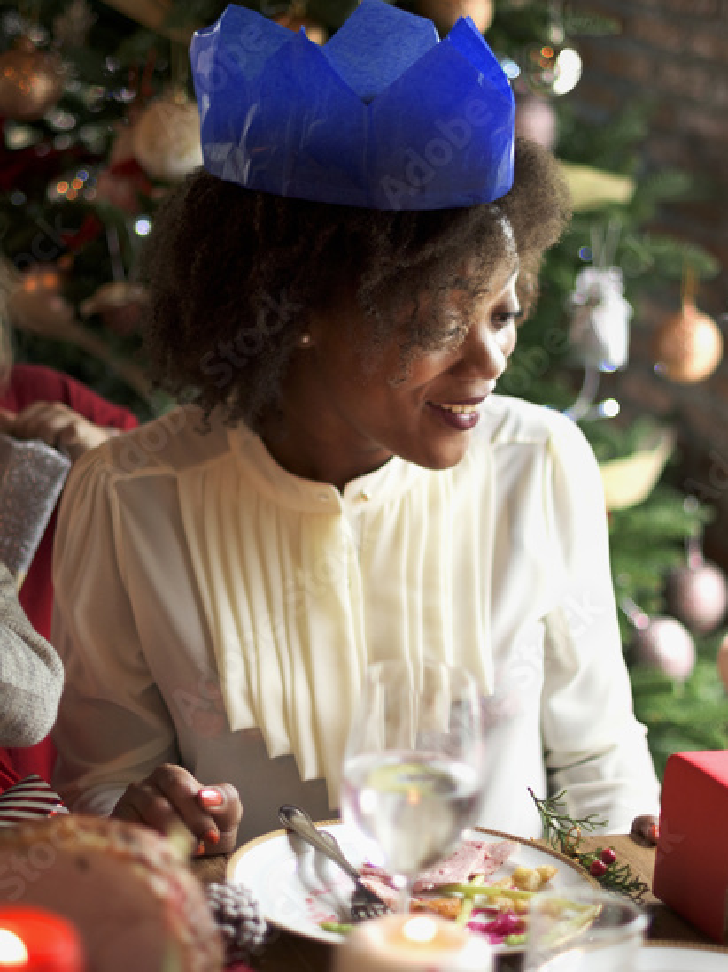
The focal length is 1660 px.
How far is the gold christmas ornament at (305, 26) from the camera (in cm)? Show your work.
Edge pixels: (276, 15), (326, 42)
Actual size ≈ 9.8 cm
Size in pixels = √((326 − 276)² + (42 − 15)²) = 57 px
Distance from the camera = focal length × actual size / size in pixels = 1660 × 9.8 / 57 = 285.4 cm
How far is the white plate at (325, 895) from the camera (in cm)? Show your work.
Edge pixels: (226, 867), (595, 885)
Actual size ≈ 29.0 cm
Size in pixels = √((595 − 226)² + (885 − 867)²) = 369 px
Distance from the camera = focal length × actual size / size in pixels = 1660 × 29.0 / 369 = 130.5 cm
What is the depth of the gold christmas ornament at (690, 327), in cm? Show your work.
Edge pixels: (695, 276), (656, 370)
Actual size ≈ 19.7 cm
Size in pixels = √((695 − 656)² + (370 − 276)²) = 102 px
Distance from the camera = focal length × actual size / size in pixels = 1660 × 19.7 / 102 = 320.6 cm
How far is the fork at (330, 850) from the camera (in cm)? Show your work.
Edge pixels: (282, 806), (373, 917)
Actual size ≈ 11.3 cm
Size in pixels = √((373 − 282)² + (917 − 806)²) = 144 px
Distance from the camera = focal length × actual size / size in pixels = 1660 × 11.3 / 144 = 130.3 cm
